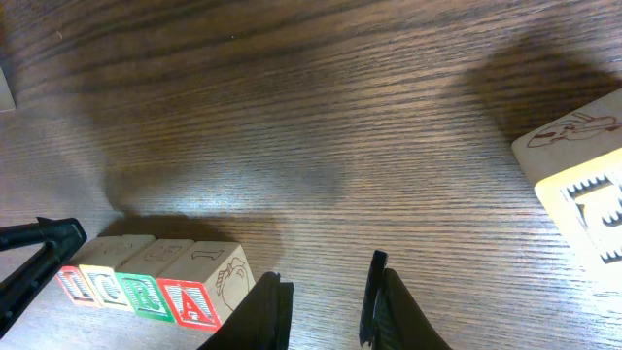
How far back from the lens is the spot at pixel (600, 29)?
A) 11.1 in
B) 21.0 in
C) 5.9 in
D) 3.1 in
D
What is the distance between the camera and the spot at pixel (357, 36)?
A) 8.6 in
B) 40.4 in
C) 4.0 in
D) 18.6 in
C
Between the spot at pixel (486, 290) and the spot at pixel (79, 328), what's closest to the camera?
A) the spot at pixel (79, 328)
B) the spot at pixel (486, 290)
B
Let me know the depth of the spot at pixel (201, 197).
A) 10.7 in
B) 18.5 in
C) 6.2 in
C
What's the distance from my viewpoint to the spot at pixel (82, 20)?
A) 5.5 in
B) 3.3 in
A
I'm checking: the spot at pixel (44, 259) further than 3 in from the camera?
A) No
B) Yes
B
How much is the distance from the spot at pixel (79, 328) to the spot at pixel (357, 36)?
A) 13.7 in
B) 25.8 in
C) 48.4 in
A
